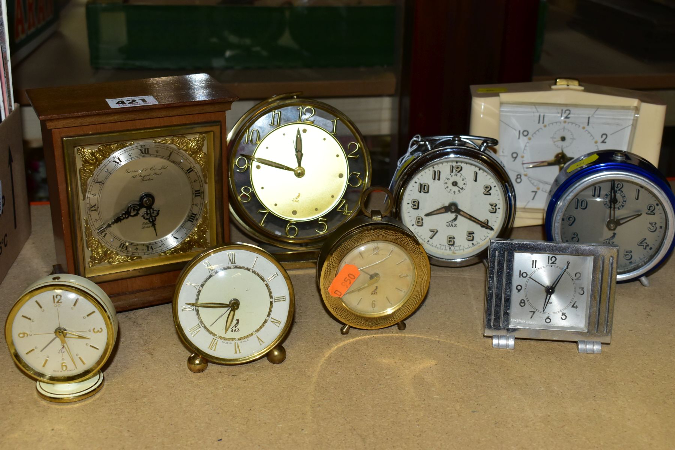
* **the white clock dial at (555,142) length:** 115 millimetres
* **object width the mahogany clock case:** 160 millimetres
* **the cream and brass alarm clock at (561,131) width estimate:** 156 millimetres
